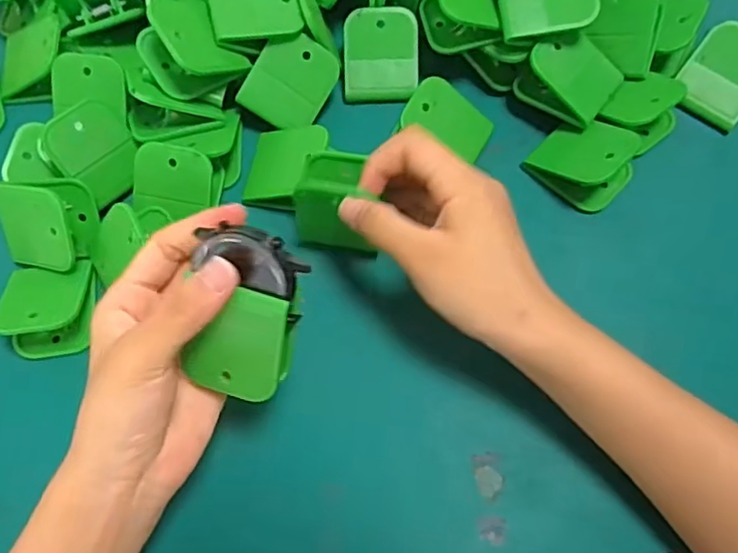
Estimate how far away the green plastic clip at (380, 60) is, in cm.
39.3
